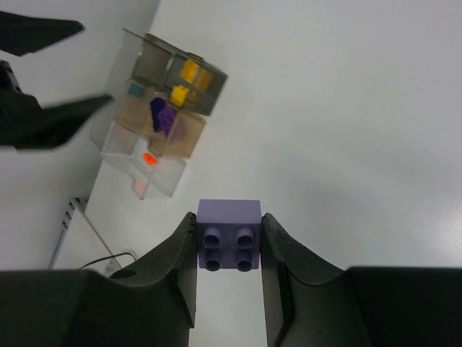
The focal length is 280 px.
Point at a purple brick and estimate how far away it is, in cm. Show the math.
Location: (229, 235)
Edge pixels: (228, 199), (228, 268)
Apparent size = 268 - 199 = 69 px
Real size ≈ 3.4 cm
Distance from the camera = focal length * real size / apparent size = 280 * 3.4 / 69 = 13.8 cm
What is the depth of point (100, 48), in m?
0.61
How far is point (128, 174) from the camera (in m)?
0.58
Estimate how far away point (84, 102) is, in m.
0.29
